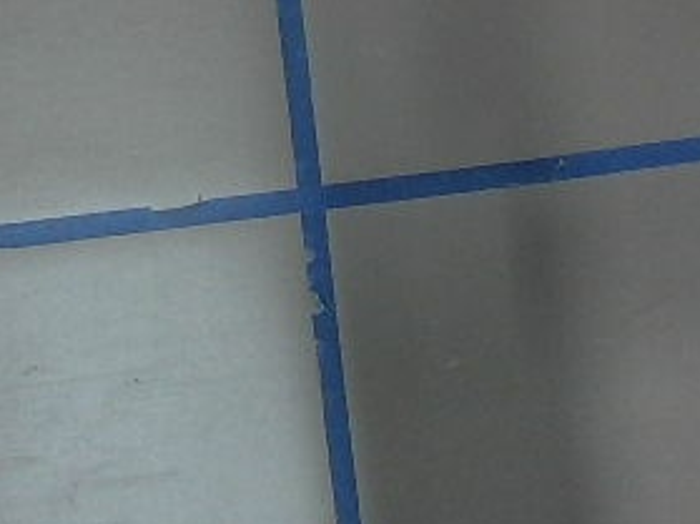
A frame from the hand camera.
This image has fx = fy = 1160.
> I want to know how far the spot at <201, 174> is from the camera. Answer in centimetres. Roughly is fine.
46 centimetres
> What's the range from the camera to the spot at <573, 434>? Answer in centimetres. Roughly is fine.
49 centimetres
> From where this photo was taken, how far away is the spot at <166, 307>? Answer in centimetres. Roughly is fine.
47 centimetres
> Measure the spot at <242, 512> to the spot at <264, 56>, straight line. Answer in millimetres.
186 millimetres
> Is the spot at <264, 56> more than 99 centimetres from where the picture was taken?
No
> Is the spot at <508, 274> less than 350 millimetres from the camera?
No
